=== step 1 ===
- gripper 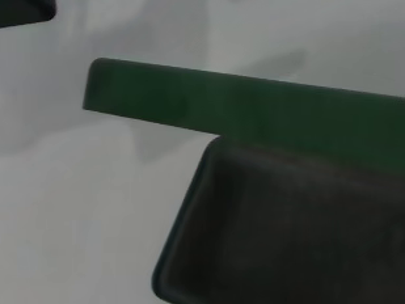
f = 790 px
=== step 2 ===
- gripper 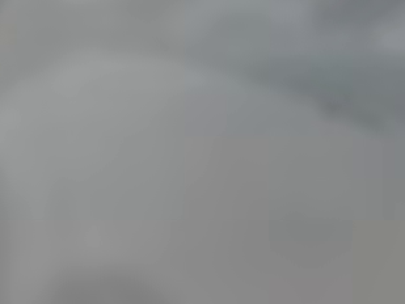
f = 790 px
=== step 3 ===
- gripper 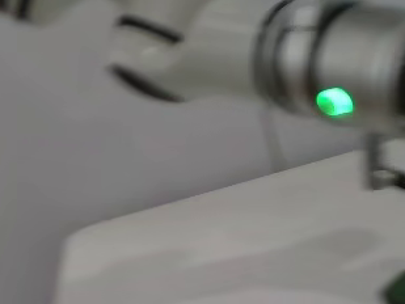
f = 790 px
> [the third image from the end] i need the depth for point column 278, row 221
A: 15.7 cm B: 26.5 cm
B
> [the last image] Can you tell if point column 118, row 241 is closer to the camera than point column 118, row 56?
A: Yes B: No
B
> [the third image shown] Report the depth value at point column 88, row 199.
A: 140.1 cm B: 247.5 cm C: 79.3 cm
C
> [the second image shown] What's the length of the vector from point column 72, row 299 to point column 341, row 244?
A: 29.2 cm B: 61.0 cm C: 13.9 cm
C
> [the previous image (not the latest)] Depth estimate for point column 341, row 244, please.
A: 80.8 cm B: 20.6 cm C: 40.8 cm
C
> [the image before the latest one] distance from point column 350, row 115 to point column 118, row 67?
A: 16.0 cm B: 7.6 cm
A
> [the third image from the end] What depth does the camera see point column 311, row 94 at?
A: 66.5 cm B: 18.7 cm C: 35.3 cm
B
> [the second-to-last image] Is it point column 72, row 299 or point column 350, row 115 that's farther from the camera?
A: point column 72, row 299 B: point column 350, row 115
B
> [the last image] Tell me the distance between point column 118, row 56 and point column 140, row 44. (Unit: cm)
1.8 cm
